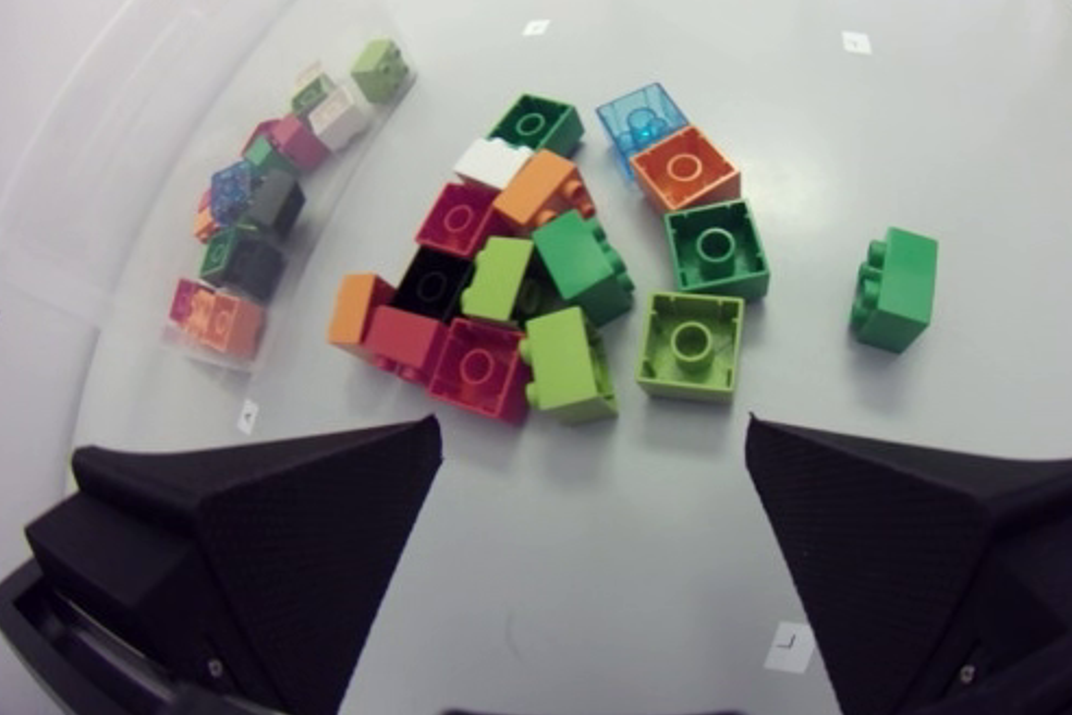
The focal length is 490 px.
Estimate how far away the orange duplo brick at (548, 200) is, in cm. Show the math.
Real size ≈ 3.1 cm
Edges: (525, 229), (576, 167)
Size in the image = √((576 - 525)² + (229 - 167)²) = 80 px
Distance = focal length · real size / size in the image = 490 · 3.1 / 80 = 19.0 cm
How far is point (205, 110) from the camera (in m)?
0.161
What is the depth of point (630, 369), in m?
0.181
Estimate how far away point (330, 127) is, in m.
0.242
